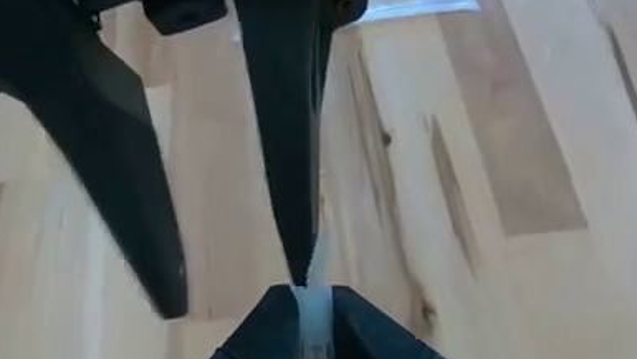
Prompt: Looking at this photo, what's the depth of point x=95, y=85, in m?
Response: 0.117

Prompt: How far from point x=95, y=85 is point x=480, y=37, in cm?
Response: 29.8

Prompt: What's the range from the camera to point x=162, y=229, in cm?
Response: 12.0

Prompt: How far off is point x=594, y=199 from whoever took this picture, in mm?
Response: 304

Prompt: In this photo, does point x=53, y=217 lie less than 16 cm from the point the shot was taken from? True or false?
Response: false

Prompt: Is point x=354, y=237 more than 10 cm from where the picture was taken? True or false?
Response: true

